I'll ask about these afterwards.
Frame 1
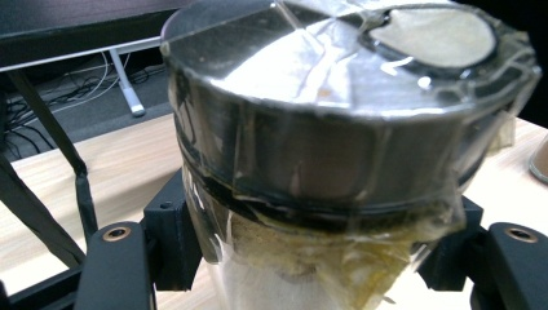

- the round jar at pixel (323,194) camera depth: 5.0 centimeters
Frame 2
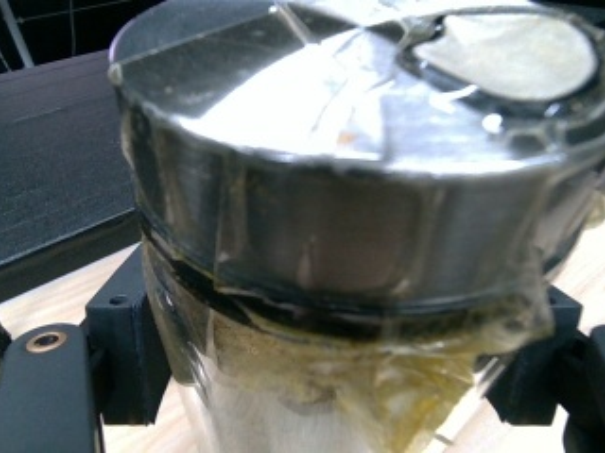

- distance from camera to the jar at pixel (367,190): 4.4 centimeters
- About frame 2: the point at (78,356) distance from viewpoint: 6.0 centimeters
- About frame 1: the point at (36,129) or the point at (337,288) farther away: The point at (36,129)
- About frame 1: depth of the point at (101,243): 6.2 centimeters
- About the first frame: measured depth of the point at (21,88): 29.1 centimeters
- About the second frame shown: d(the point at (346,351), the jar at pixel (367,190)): 2.3 centimeters
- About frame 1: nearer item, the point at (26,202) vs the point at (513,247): The point at (513,247)
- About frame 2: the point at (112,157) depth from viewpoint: 16.6 centimeters
